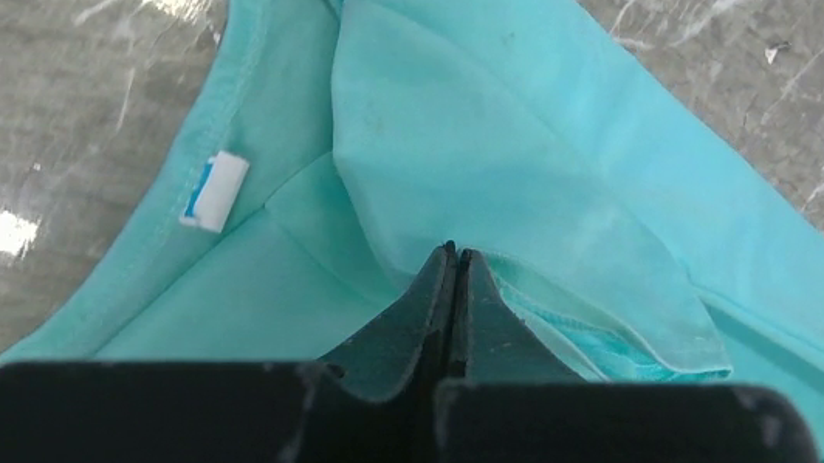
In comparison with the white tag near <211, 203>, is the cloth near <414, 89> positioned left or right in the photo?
right
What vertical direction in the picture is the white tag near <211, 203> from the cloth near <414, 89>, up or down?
down
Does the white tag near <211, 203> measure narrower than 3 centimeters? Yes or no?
yes
